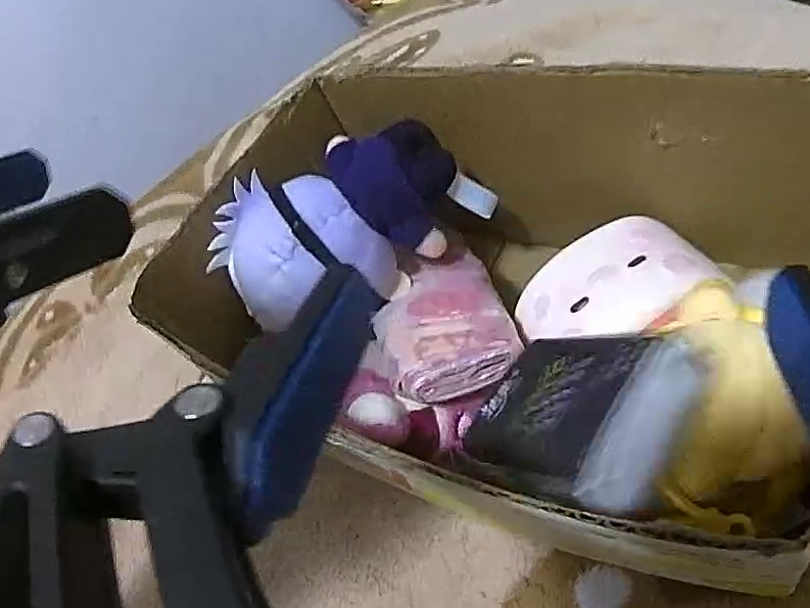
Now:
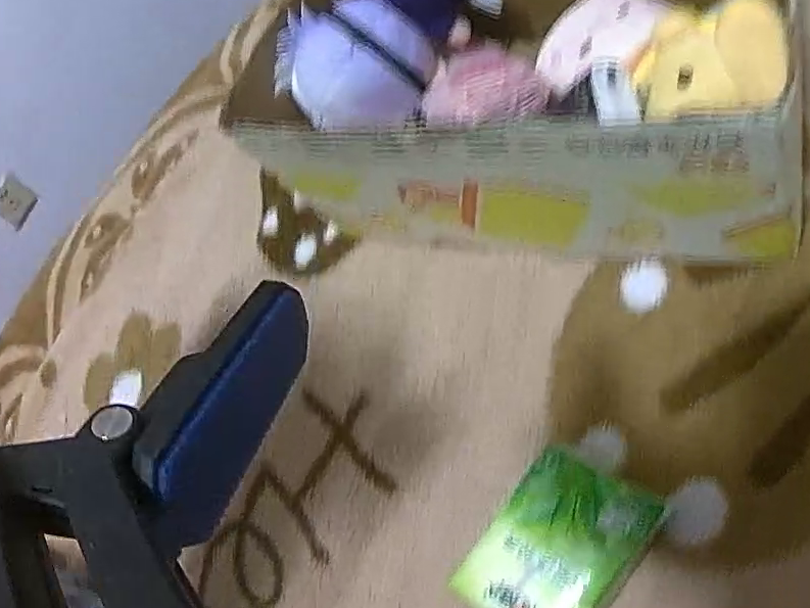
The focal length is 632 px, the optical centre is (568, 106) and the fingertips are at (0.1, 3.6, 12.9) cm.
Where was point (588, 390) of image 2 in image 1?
out of view
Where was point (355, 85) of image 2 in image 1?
[295, 290]
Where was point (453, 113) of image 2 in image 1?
[399, 359]
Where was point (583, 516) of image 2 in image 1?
out of view
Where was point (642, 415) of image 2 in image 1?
out of view
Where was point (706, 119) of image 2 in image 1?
[701, 540]
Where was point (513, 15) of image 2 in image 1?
[507, 221]
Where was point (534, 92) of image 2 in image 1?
[502, 358]
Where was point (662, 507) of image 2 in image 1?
out of view
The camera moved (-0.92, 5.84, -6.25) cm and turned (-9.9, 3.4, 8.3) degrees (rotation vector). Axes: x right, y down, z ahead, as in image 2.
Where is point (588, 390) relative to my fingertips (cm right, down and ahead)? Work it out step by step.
Same point in image 1: out of view, so can't triangulate
Estimated depth ~ 24.3 cm
Right of the camera ~ 0.9 cm
Down from the camera ~ 11.8 cm
Offset = (right, down, depth) - fingertips = (0.9, 11.8, 24.3) - (0.1, 3.6, 12.9) = (0.8, 8.2, 11.4) cm
Between the fingers? no
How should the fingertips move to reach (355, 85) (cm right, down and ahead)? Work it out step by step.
Same point in image 1: (295, 290)
Lens distortion: too large to triangulate
Estimated depth ~ 28.5 cm
Right of the camera ~ -10.0 cm
Down from the camera ~ -1.0 cm
Offset = (right, down, depth) - fingertips = (-10.0, -1.0, 28.5) - (0.1, 3.6, 12.9) = (-10.1, -4.6, 15.6) cm
Between the fingers? no
